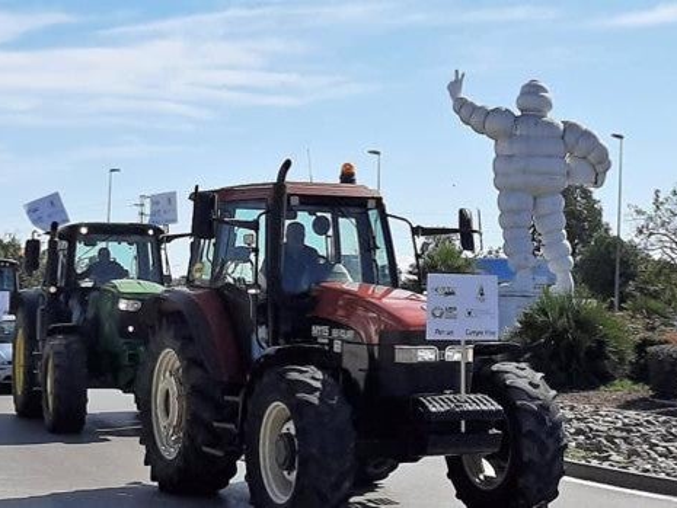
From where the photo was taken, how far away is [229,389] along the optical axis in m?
9.74

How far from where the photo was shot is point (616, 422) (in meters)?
16.0

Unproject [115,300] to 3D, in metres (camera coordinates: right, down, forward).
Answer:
(-2.92, 0.61, 15.42)

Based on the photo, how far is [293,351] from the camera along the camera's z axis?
863cm

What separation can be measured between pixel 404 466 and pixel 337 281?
3761 mm

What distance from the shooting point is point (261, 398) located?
28.0ft

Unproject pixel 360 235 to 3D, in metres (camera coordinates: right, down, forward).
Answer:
(0.18, -0.16, 9.82)

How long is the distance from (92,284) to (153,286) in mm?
1338

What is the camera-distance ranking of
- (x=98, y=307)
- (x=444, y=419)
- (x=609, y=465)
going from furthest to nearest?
(x=98, y=307), (x=609, y=465), (x=444, y=419)

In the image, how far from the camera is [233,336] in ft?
32.4

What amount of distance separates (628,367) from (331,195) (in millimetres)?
14222

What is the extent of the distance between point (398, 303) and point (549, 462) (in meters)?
1.61

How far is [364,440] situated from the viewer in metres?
8.46

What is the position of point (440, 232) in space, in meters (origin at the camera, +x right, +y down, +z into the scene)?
(0.90, -0.19, 10.32)

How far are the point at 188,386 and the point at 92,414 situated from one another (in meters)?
8.39

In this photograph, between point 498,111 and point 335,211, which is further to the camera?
point 498,111

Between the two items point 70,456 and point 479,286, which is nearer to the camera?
point 479,286

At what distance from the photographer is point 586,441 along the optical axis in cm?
1398

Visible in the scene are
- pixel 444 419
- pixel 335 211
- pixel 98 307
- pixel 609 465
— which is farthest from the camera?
pixel 98 307

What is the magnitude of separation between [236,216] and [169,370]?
5.46 feet

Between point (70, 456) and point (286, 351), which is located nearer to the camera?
point (286, 351)

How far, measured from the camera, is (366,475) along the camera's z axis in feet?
29.6

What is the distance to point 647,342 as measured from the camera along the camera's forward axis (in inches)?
924
